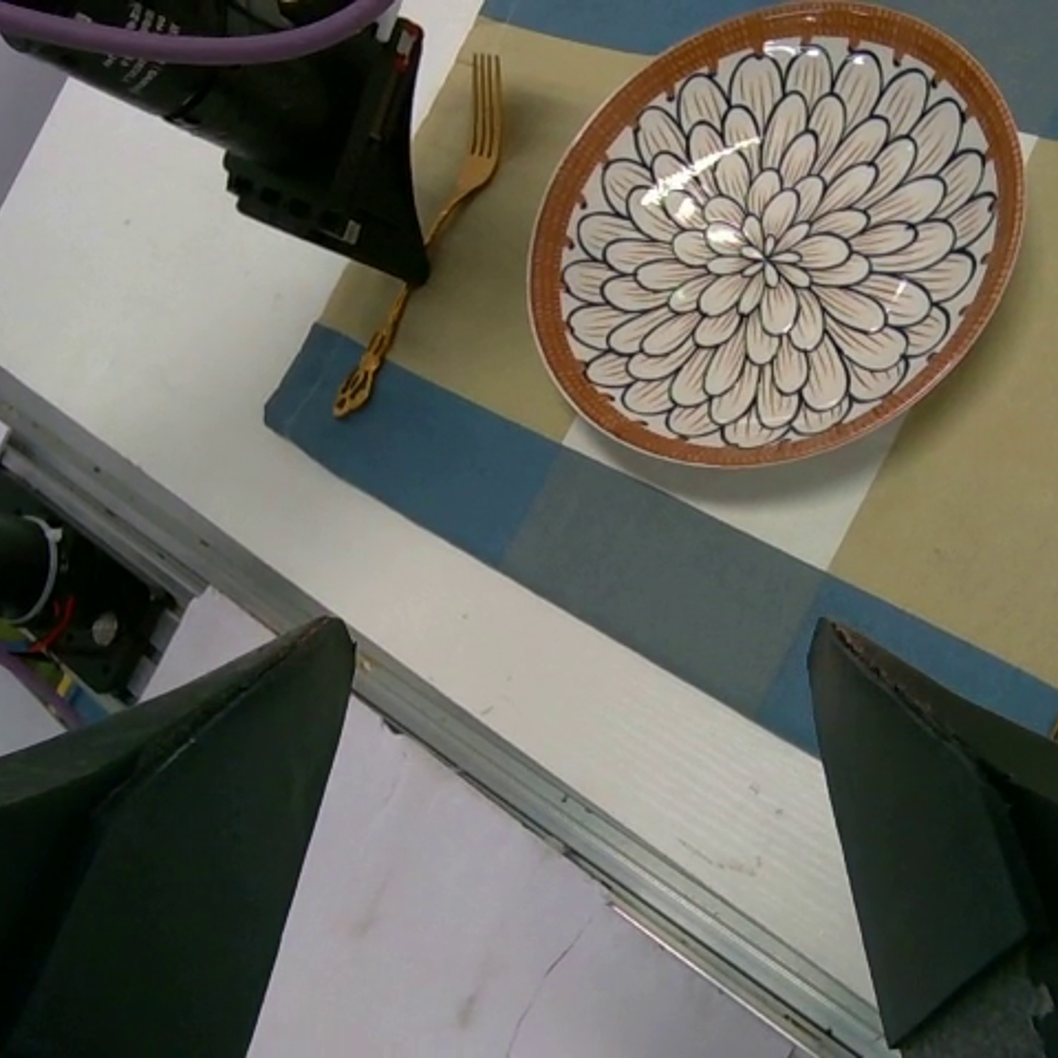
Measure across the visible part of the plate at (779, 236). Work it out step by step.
True span ≈ 20.4 cm
Edges: (542, 353), (1011, 119)
Span in pixels = √((1011 − 542)² + (353 − 119)²) = 524 px
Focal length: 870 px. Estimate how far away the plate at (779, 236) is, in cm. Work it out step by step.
Distance = focal length × true span ÷ span in pixels = 870 × 20.4 ÷ 524 = 33.9 cm
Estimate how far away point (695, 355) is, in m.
0.380
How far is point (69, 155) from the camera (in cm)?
63.1
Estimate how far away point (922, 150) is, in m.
0.350
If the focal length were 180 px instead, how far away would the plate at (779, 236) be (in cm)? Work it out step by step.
Distance = focal length × true span ÷ span in pixels = 180 × 20.4 ÷ 524 = 7.0 cm
